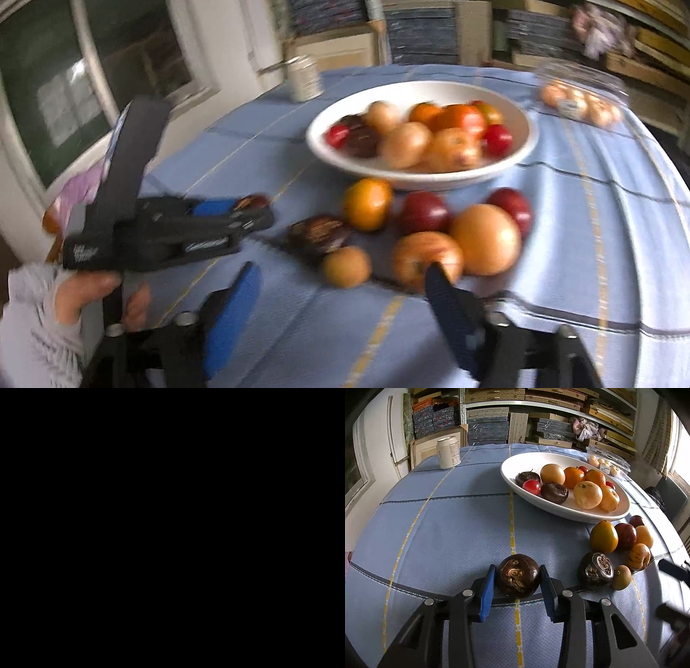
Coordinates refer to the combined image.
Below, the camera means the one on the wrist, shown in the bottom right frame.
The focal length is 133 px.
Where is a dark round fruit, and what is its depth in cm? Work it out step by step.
Position in the image: (517, 576)
Endpoints: (498, 566), (538, 586)
Span in the image = √((538 - 498)² + (586 - 566)²) = 45 px
Real span ≈ 3.8 cm
Depth = focal length · real span / span in the image = 133 · 3.8 / 45 = 11.2 cm
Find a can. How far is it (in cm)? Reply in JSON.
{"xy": [448, 452], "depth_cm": 26.0}
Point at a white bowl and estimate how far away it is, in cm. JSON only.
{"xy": [560, 511], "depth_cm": 14.7}
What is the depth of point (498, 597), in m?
0.11
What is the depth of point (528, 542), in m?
0.15
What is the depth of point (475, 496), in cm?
21.0
